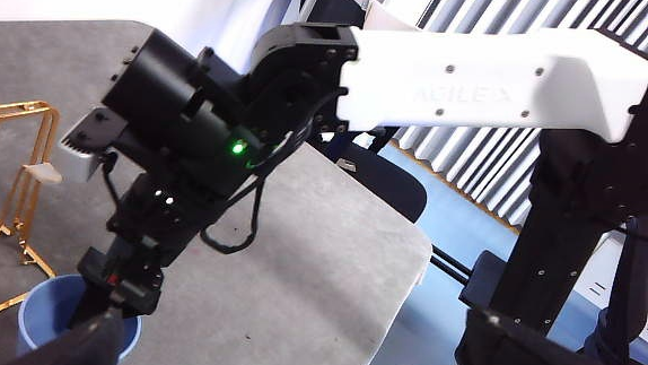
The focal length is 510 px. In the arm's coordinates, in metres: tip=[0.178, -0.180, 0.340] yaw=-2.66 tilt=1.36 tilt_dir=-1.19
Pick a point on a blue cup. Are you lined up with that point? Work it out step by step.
Blue cup: pixel (46, 309)
Where the gripper would land if lowered vertically: below the image
Gap right in the image ≈ -0.095 m
Gap up in the image ≈ 0.192 m
Image right, in the arm's axes = (cos(yaw), sin(yaw)) = (cos(-2.66), sin(-2.66)) = (-0.886, -0.463)
Image up, in the arm's axes = (-sin(yaw), cos(yaw)) = (0.463, -0.886)
Move = gap right × image right + gap up × image up = -0.095 × (-0.886, -0.463) + 0.192 × (0.463, -0.886) = (0.173, -0.126) m
Target = tip + move = (0.178, -0.180) + (0.173, -0.126) = (0.351, -0.306) m
Length of the move = √(0.173² + (-0.126)²) = 0.214 m
Lined up (within 0.02 m)? 0.214 ≥ 0.02, so no
